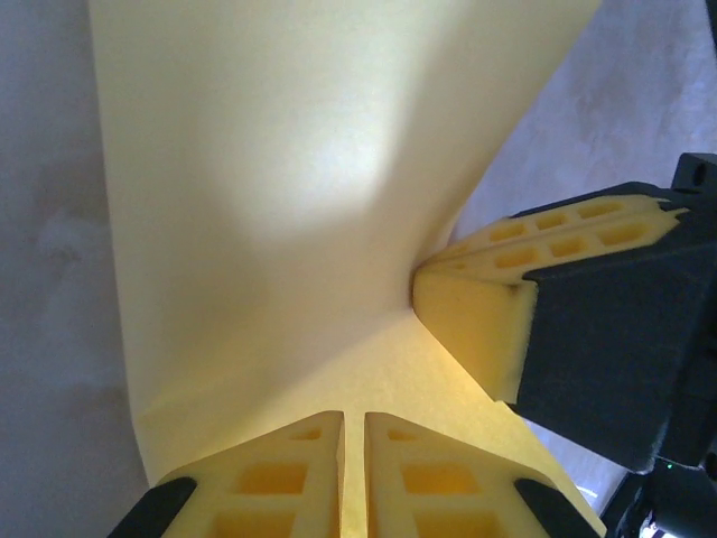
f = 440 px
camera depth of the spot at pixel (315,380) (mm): 110
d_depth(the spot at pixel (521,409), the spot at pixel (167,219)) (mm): 27
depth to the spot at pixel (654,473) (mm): 375
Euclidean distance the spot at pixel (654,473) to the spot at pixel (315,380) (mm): 406
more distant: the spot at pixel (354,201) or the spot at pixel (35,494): spot at pixel (354,201)
